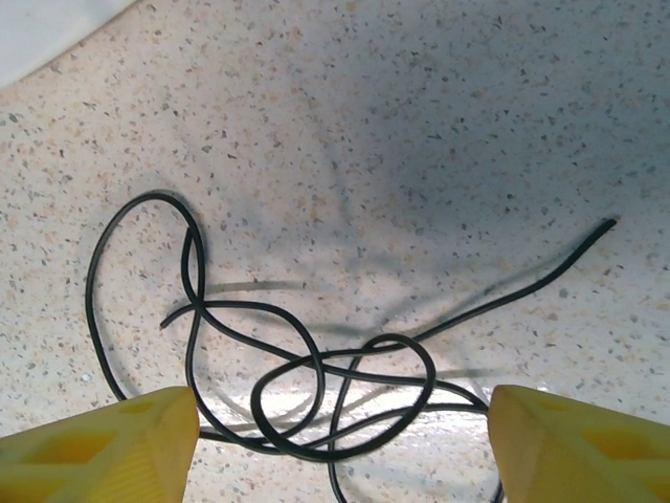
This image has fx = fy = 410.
At what distance from the camera does the spot at pixel (629, 409) appear? Answer: The camera is 16.2 cm from the spot at pixel (629, 409).
the depth at the spot at pixel (420, 112)? Answer: Estimated at 16.4 cm.
What's the depth to the spot at pixel (586, 17)? Answer: 15.2 cm from the camera.
